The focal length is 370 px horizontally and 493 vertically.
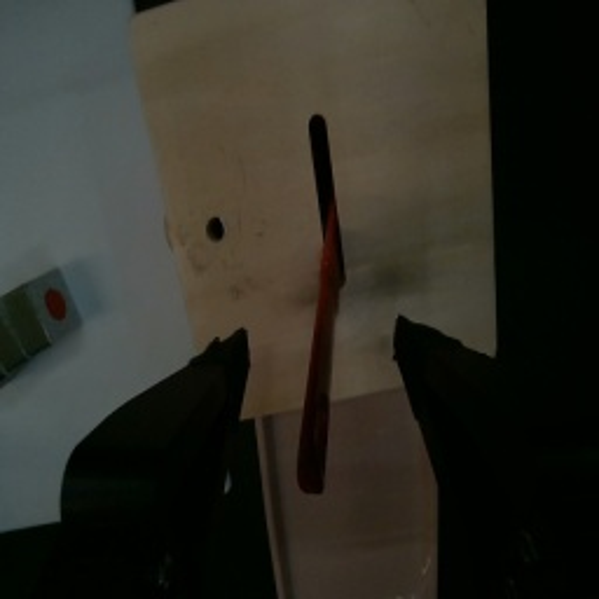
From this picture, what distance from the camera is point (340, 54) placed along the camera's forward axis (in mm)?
166

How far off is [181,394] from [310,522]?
0.28m

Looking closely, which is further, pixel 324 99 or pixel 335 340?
pixel 335 340

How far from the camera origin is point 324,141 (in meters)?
0.18

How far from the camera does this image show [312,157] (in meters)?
0.18

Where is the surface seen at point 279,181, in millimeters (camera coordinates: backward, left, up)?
(-178, 11, 43)

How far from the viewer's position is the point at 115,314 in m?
0.30

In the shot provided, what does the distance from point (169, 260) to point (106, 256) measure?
0.05m

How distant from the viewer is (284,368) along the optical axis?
0.650 ft

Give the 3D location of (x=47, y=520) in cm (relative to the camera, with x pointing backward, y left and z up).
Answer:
(-34.4, 24.1, -15.7)

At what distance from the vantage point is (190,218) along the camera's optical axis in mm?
183

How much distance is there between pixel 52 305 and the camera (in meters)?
0.28

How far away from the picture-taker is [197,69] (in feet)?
0.55

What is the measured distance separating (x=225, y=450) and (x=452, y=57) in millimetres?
158

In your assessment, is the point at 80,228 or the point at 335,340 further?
the point at 80,228

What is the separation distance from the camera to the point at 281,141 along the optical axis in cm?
17.4

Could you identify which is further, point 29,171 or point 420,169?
point 29,171

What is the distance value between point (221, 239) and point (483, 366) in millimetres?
130

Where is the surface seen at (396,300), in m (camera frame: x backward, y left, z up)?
(-0.190, -0.049, 0.000)

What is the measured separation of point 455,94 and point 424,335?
0.10m

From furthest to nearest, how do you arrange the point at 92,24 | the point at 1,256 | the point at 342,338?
the point at 1,256, the point at 92,24, the point at 342,338

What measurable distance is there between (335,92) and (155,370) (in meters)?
0.23

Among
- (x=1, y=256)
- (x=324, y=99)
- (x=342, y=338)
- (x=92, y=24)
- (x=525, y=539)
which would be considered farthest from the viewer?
(x=1, y=256)
